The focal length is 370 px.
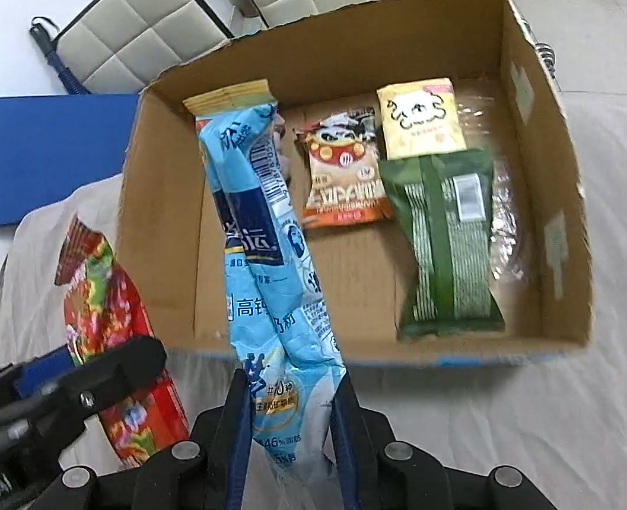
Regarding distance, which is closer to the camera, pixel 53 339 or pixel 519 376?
pixel 519 376

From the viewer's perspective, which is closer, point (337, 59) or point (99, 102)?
point (337, 59)

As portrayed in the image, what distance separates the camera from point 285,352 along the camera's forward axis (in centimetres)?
10.2

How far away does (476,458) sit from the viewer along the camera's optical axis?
213mm

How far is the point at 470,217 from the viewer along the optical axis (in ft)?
0.74

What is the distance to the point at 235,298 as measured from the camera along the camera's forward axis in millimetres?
102

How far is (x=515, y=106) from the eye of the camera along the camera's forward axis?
236 mm

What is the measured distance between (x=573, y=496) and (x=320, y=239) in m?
0.29

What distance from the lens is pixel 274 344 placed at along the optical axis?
101 millimetres

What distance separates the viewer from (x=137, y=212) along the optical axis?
0.960 feet

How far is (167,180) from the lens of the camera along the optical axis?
1.074 feet

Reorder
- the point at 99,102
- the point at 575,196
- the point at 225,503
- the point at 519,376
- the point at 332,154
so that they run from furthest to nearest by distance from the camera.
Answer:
the point at 99,102
the point at 332,154
the point at 519,376
the point at 575,196
the point at 225,503

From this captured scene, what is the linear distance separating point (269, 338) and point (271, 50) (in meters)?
0.26

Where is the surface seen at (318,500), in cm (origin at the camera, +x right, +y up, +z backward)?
(0.2, -7.6, -9.6)

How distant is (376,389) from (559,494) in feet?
0.57

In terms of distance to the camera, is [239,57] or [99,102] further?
[99,102]

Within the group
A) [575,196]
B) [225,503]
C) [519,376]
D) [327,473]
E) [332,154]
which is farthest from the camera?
[332,154]

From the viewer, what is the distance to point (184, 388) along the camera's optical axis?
31.1 centimetres

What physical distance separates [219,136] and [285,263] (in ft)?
0.13

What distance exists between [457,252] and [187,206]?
0.829 ft

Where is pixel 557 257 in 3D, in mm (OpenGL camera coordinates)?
(148, 1, -185)

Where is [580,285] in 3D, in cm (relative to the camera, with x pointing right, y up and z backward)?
(13.5, -1.2, -14.8)

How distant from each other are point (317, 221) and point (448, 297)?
12.1 cm
